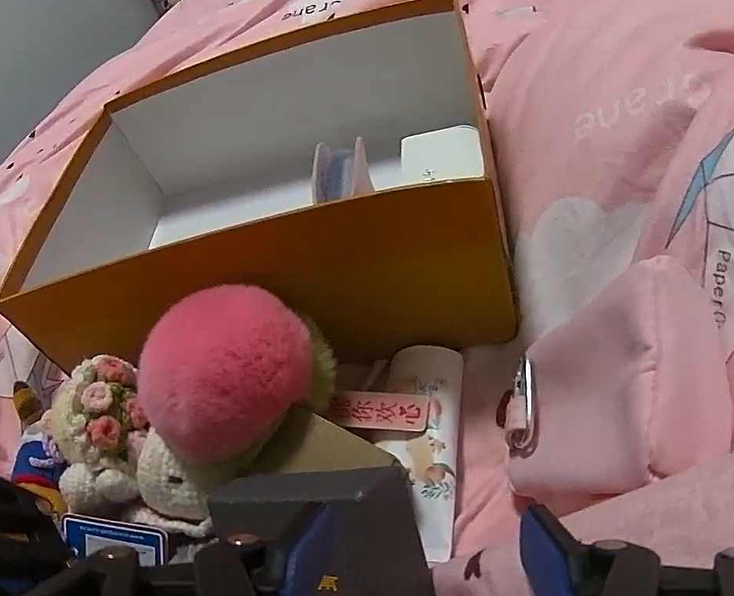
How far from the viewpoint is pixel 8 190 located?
24.63 inches

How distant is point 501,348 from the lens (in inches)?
12.48

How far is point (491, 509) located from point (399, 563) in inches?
3.50

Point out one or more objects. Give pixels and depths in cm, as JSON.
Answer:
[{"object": "small pink tag", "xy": [388, 419], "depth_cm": 29.6}, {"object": "long cream packet", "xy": [439, 431], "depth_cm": 28.7}]

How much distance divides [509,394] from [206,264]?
17.0 centimetres

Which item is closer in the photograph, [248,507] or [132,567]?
[132,567]

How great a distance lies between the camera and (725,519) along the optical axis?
0.113m

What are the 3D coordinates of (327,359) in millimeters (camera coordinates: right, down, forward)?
(-19, 29, 277)

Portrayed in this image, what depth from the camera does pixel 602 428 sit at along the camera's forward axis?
193mm

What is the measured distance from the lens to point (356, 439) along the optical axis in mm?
255

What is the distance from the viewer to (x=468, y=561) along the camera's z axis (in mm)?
190

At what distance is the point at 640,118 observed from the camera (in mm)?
265

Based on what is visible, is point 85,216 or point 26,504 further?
point 85,216

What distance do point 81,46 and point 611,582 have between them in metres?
2.234

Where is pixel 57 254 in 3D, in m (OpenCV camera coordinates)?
(-0.221, -0.038, 0.376)

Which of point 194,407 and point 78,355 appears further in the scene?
point 78,355

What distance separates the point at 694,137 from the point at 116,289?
297 mm

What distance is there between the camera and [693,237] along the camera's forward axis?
21.6cm
